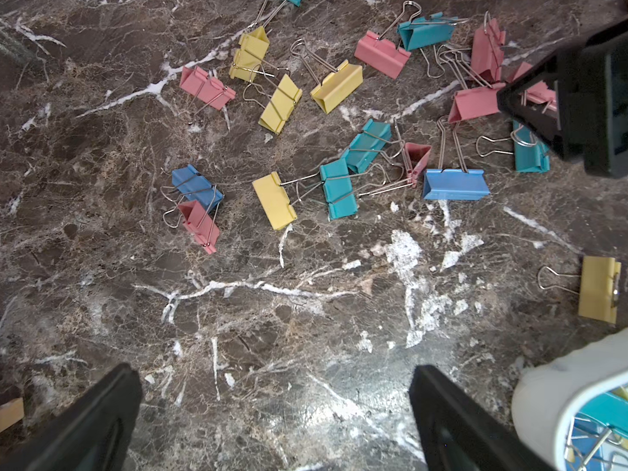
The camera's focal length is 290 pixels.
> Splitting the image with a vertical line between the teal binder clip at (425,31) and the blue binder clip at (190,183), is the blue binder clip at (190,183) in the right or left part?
left
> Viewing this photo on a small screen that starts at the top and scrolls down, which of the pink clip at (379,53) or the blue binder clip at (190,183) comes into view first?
the pink clip
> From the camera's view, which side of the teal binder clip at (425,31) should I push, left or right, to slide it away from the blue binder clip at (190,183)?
left
